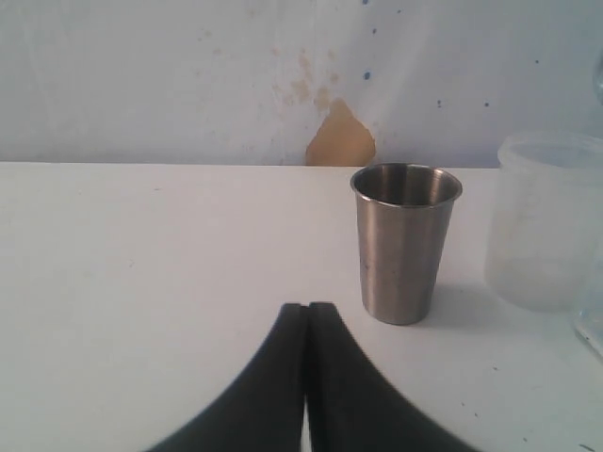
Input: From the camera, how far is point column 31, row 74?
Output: Around 70.0 cm
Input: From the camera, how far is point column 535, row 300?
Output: Around 41.2 cm
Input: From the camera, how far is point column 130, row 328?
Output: Around 39.9 cm
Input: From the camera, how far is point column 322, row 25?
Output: Around 65.6 cm
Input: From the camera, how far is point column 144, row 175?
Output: Around 70.0 cm
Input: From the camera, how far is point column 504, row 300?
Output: Around 43.4 cm
